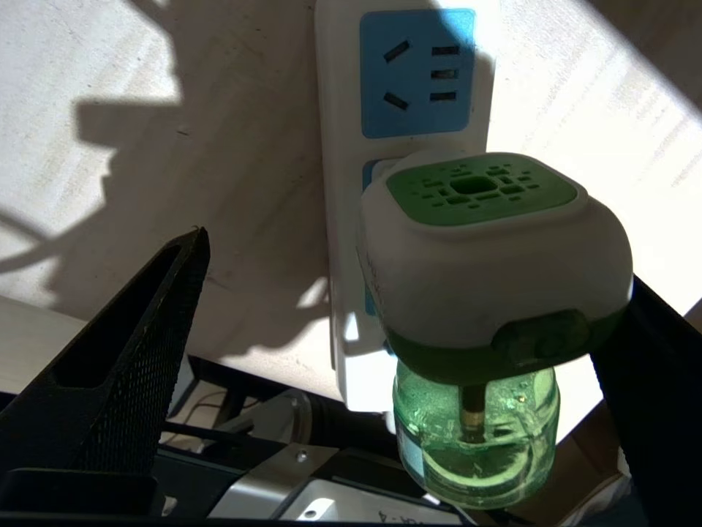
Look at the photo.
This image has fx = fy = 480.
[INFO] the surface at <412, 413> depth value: 4.7 inches.
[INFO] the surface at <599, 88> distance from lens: 7.2 inches.
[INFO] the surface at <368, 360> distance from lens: 7.5 inches.
